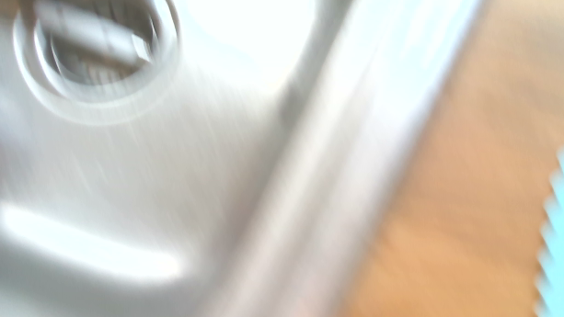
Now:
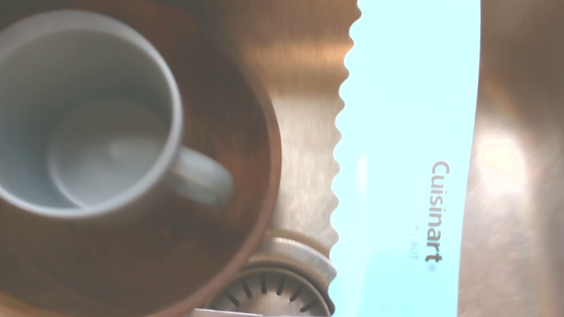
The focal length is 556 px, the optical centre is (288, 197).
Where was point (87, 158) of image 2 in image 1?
out of view
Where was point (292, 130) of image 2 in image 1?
out of view
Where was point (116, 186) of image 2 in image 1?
out of view
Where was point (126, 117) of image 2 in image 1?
out of view
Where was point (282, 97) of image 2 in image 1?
out of view
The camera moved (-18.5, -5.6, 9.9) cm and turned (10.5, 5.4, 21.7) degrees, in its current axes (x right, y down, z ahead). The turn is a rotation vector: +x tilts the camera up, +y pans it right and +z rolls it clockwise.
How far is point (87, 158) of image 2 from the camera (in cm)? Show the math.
Same point in image 1: out of view, so can't triangulate
Estimated depth ~ 28.3 cm
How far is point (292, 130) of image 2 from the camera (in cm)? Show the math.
Same point in image 1: out of view, so can't triangulate
Estimated depth ~ 31.9 cm
